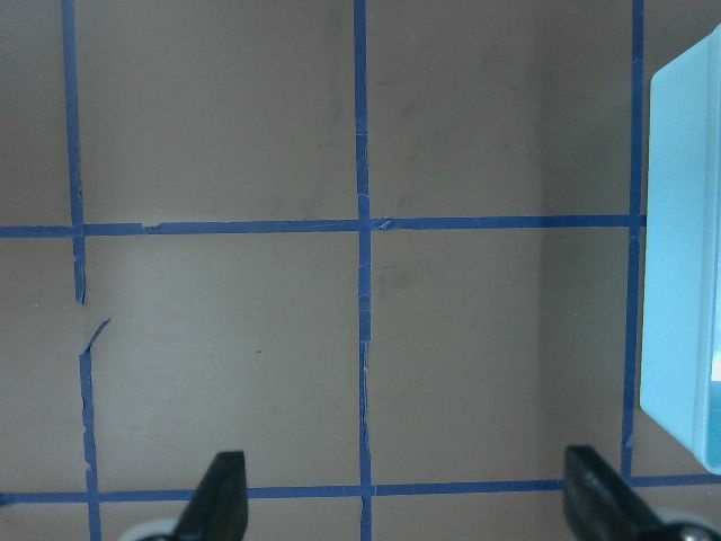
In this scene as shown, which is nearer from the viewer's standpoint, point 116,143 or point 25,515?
point 116,143

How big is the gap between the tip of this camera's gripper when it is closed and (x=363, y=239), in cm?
30.8

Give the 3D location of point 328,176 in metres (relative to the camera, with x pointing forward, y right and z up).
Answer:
(0.451, -0.030, 0.081)

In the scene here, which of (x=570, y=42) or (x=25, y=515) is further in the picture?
(x=25, y=515)

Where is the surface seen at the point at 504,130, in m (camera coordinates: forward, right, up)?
(0.450, 0.121, 0.121)

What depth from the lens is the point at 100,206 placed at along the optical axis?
45.0 centimetres

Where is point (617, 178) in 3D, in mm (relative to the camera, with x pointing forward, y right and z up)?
(456, 222, 80)

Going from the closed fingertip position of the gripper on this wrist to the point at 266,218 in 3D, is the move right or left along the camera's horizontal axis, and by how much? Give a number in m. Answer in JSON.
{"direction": "left", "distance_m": 0.095}

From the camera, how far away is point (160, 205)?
450 mm

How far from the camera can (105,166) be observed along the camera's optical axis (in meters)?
0.447

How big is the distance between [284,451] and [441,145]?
0.304 metres

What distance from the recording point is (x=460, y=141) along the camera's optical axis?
17.72 inches

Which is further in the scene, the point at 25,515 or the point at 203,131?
the point at 25,515

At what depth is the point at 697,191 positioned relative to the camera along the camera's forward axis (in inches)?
14.98

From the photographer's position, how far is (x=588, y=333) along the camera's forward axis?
46.9cm

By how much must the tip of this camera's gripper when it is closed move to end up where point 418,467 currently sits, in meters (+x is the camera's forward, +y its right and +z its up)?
(0.317, 0.039, -0.121)

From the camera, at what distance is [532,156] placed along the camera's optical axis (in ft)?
1.485

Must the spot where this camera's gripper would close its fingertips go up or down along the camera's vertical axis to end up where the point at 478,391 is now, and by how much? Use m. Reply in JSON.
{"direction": "down", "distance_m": 0.051}

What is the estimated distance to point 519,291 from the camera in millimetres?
464

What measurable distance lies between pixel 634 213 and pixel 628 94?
10.3cm

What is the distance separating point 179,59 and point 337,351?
0.927 ft

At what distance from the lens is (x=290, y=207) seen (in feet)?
1.485

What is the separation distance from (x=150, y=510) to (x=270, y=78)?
0.399 metres

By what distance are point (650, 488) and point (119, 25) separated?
2.046 feet

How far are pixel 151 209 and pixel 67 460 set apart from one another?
0.241 metres
